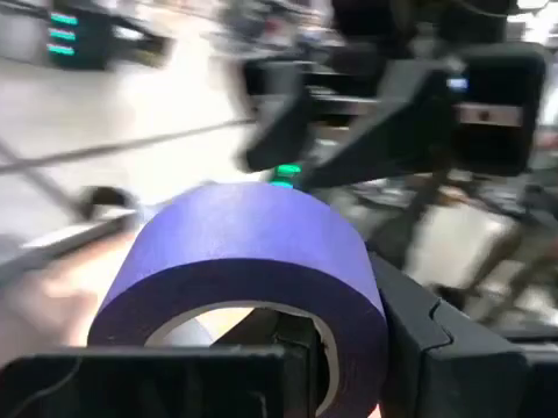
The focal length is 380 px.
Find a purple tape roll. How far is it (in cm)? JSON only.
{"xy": [247, 245], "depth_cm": 6.5}
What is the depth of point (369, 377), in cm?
7.6
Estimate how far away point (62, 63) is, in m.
3.267
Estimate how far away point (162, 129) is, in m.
3.208
